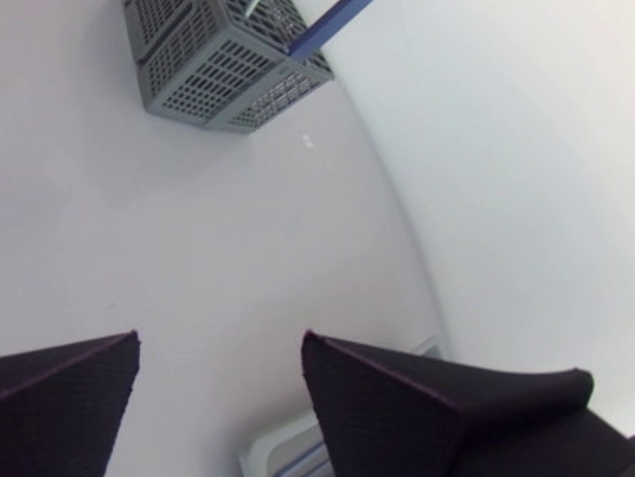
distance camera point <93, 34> Roughly 27.9 cm.
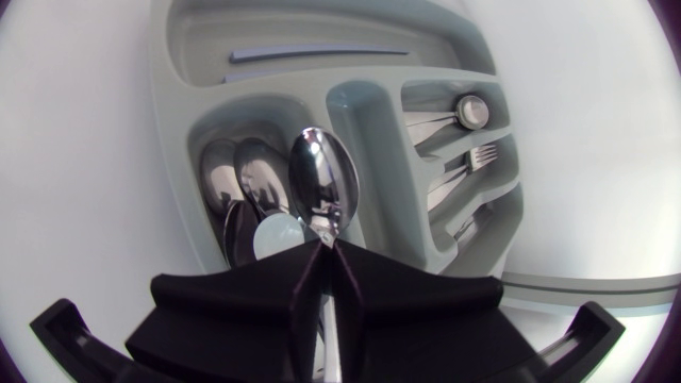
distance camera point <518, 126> Roughly 42.1 cm.
